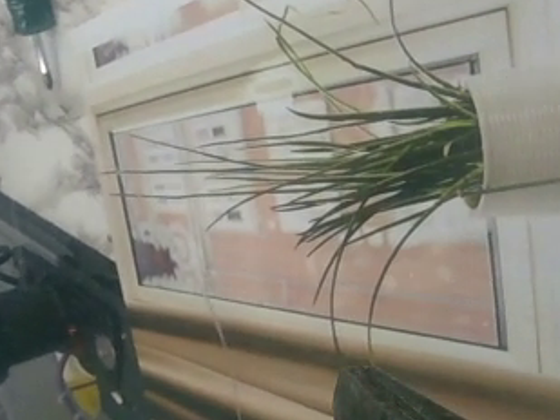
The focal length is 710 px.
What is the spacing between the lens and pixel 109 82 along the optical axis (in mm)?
434

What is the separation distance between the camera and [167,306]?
0.442 meters

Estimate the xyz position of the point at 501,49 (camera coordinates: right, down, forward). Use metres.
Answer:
(0.066, -0.048, 0.237)

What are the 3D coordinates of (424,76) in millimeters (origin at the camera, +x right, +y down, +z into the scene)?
(48, -45, 260)

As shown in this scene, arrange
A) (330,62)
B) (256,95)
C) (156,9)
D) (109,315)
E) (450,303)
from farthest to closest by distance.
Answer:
(109,315) > (156,9) > (256,95) > (330,62) > (450,303)

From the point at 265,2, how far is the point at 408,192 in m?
0.104

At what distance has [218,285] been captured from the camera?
39.0cm

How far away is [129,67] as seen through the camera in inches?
16.21

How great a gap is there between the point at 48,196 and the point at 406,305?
367 mm

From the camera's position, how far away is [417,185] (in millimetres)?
271

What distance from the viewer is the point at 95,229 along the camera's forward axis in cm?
50.6

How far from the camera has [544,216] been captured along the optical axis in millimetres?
236

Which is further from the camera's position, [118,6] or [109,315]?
[109,315]

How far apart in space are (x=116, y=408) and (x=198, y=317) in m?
0.186

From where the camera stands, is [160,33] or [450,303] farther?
[160,33]

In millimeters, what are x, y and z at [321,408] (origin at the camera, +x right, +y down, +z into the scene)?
(20, 95, 341)

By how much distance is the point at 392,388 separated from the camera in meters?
0.122

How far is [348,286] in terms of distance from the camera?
310 millimetres

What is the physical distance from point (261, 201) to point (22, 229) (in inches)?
14.22

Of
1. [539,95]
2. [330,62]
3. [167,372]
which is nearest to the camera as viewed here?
[539,95]

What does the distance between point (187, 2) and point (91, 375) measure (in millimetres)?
340

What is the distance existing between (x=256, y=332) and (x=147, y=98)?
0.145 m

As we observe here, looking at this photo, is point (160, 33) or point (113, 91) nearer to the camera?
point (160, 33)
